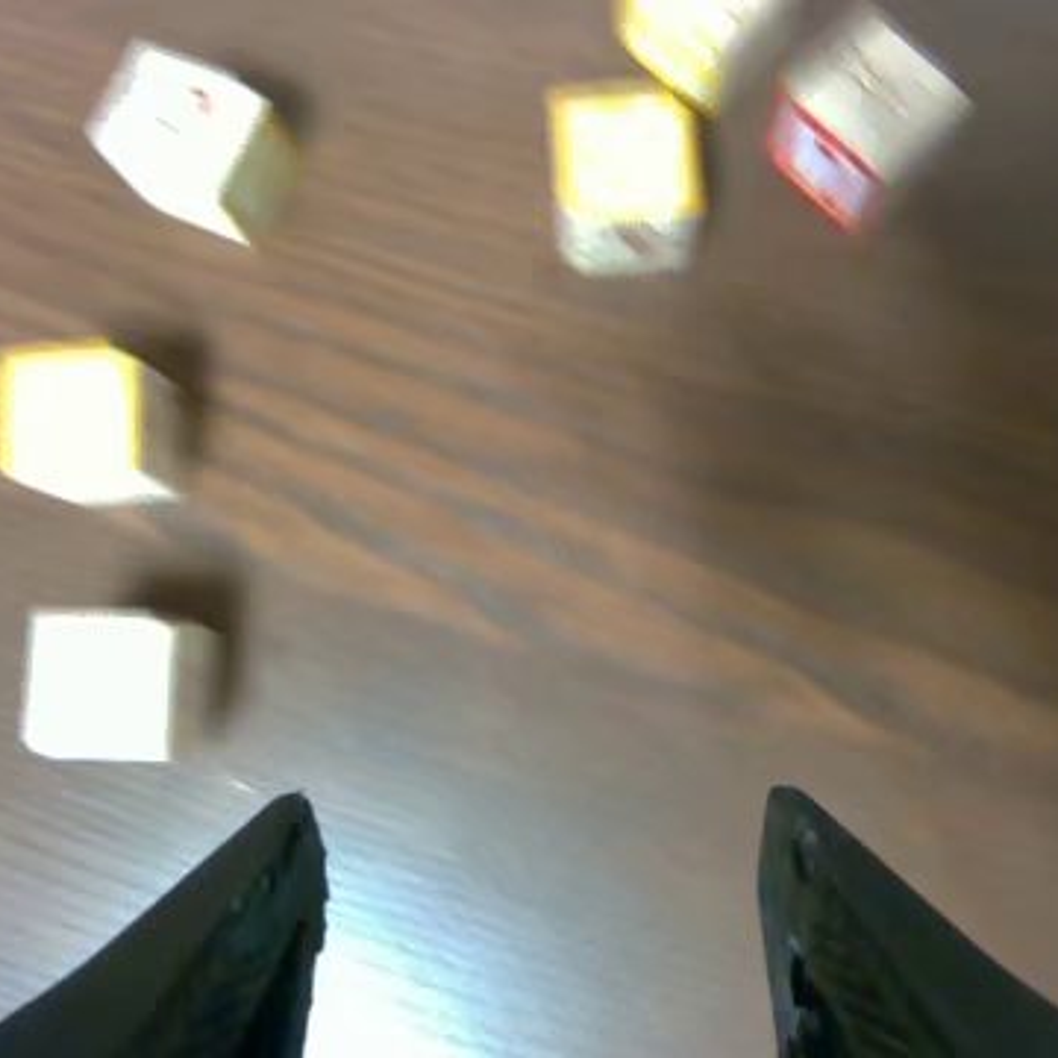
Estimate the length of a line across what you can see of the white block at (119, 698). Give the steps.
Actual size ≈ 3.3 cm
Endpoints: (119, 612), (119, 759)
Size in the image = 759 − 612 = 147 px
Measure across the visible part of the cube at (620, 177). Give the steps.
Actual size ≈ 3.4 cm
Endpoints: (556, 182), (700, 172)
Size in the image = √((700 − 556)² + (182 − 172)²) = 144 px
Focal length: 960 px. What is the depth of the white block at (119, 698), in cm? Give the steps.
Distance from the camera = focal length × actual size ÷ size in the image = 960 × 3.3 ÷ 147 = 21.6 cm
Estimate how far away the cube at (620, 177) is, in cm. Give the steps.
Distance from the camera = focal length × actual size ÷ size in the image = 960 × 3.4 ÷ 144 = 22.7 cm
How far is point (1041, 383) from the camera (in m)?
0.24
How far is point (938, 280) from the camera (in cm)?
24.7
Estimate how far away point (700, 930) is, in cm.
22.4
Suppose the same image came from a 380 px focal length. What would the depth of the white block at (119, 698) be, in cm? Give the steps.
Distance from the camera = focal length × actual size ÷ size in the image = 380 × 3.3 ÷ 147 = 8.5 cm
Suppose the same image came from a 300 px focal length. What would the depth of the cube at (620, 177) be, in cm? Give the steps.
Distance from the camera = focal length × actual size ÷ size in the image = 300 × 3.4 ÷ 144 = 7.1 cm
